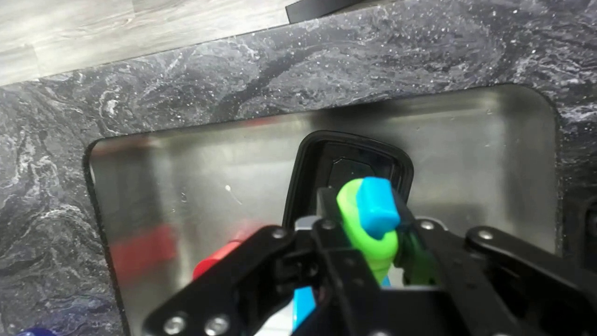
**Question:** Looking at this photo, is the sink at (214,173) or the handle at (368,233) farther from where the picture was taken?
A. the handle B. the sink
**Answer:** B. the sink

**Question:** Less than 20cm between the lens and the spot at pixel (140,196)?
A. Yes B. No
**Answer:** B. No

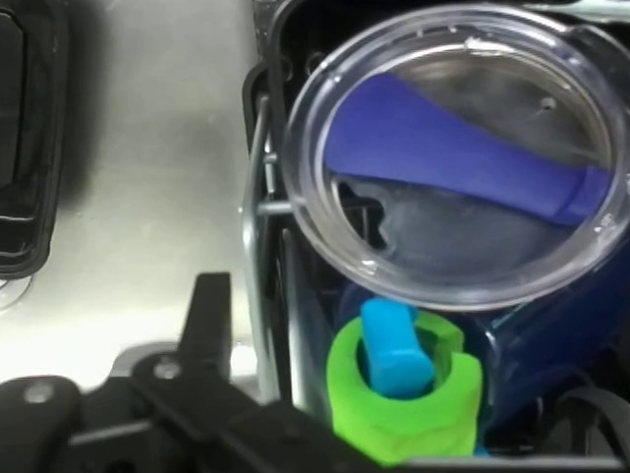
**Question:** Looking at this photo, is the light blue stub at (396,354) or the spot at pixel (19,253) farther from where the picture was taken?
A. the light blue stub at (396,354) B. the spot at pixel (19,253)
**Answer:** B. the spot at pixel (19,253)

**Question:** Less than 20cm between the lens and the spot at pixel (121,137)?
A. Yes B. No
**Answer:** B. No

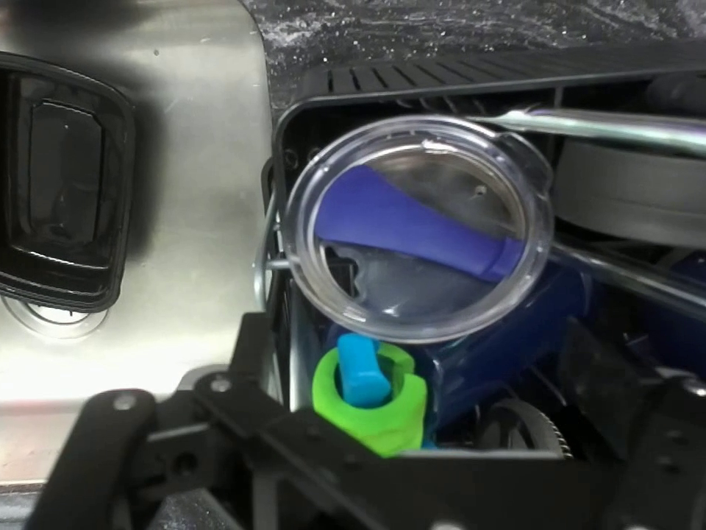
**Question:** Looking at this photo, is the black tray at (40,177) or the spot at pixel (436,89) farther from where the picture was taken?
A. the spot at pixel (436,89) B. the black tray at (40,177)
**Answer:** B. the black tray at (40,177)

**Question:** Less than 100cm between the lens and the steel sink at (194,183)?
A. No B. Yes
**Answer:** B. Yes

